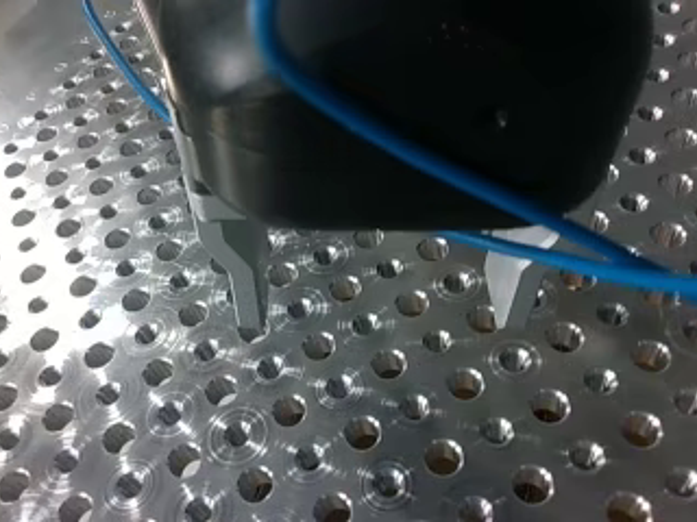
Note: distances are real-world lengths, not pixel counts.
Any idea how far pixel 25,277 is from pixel 543,329?
16.0 cm

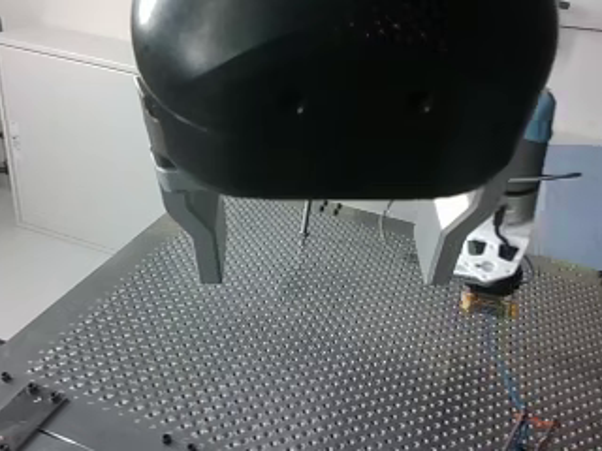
Any idea how far pixel 89,222 is from pixel 102,175?
21.1 cm

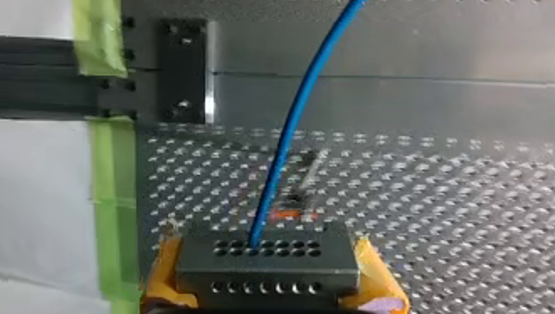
Any idea how far pixel 165,224 is from pixel 69,175?
12.1 cm

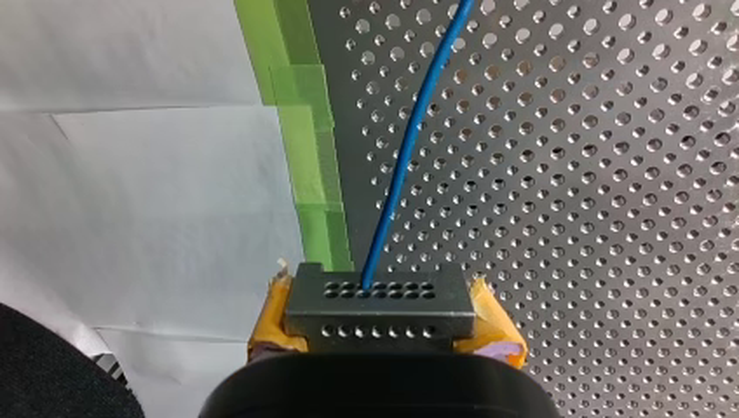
Any idea how far pixel 28,128 is from pixel 230,100?
19.1 cm

